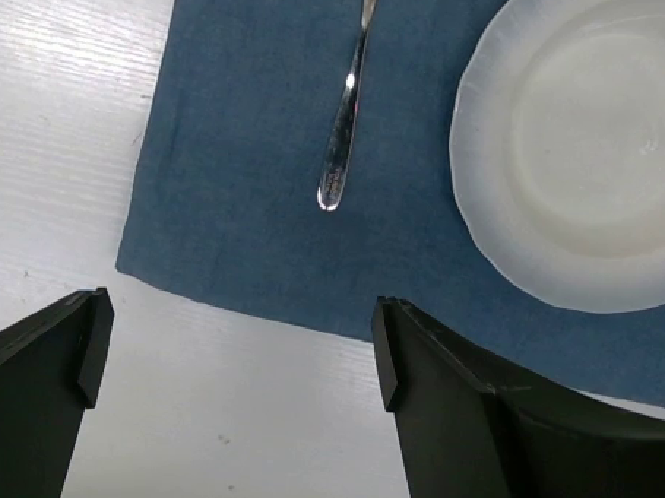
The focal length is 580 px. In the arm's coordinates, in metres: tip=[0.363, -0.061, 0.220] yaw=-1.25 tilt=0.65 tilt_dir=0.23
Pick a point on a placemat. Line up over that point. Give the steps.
Placemat: at (227, 230)
Going straight down, the gripper lands at: (232, 192)
Error right in the picture ≈ -0.003 m
Error up in the picture ≈ -0.023 m
Picture right, in the arm's axes = (cos(yaw), sin(yaw)) = (cos(-1.25), sin(-1.25)) = (0.315, -0.949)
Picture up, in the arm's axes = (-sin(yaw), cos(yaw)) = (0.949, 0.315)
Move = error right × picture right + error up × picture up = -0.003 × (0.315, -0.949) + (-0.023) × (0.949, 0.315) = (-0.023, -0.004) m
New position = tip + move = (0.363, -0.061) + (-0.023, -0.004) = (0.340, -0.065) m
Length of the move = √((-0.023)² + (-0.004)²) = 0.023 m
Lined up to begin with (within 0.02 m)? 0.023 ≥ 0.02, so no
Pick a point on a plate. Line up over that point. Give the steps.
Plate: at (591, 127)
Going straight down, the gripper lands at: (232, 192)
Error right in the picture ≈ 0.213 m
Error up in the picture ≈ 0.040 m
Picture right, in the arm's axes = (cos(yaw), sin(yaw)) = (cos(-1.25), sin(-1.25)) = (0.315, -0.949)
Picture up, in the arm's axes = (-sin(yaw), cos(yaw)) = (0.949, 0.315)
Move = error right × picture right + error up × picture up = 0.213 × (0.315, -0.949) + 0.040 × (0.949, 0.315) = (0.105, -0.190) m
New position = tip + move = (0.363, -0.061) + (0.105, -0.190) = (0.468, -0.251) m
Length of the move = √(0.105² + (-0.190)²) = 0.217 m
Lined up to begin with (within 0.02 m)? 0.217 ≥ 0.02, so no
